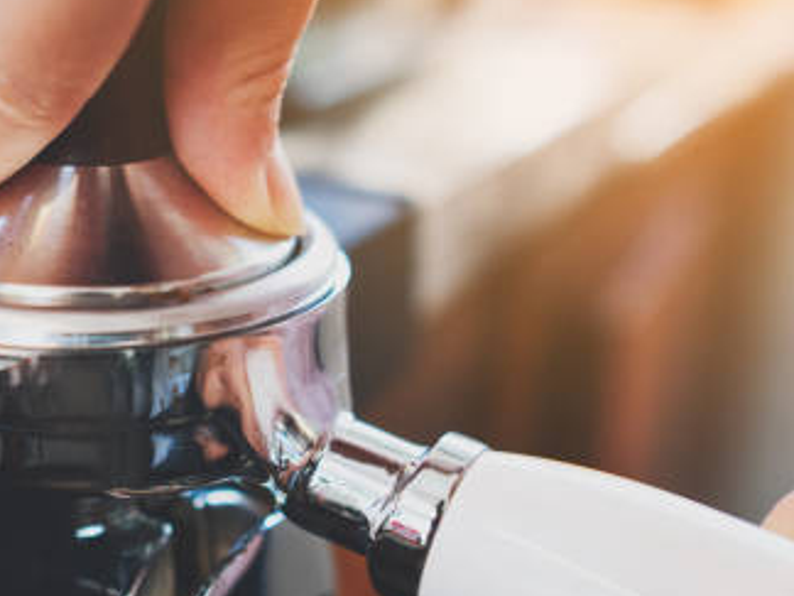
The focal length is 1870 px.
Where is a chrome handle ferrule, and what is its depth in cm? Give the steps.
Location: (381, 499)
Edges: (300, 474), (442, 516)
Span in pixels = √((442 - 300)² + (516 - 474)²) = 148 px
Actual span ≈ 2.1 cm
Distance = focal length · actual span / span in pixels = 1870 · 2.1 / 148 = 26.5 cm
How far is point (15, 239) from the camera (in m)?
0.269
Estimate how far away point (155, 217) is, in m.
0.272
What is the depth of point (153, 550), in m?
0.292
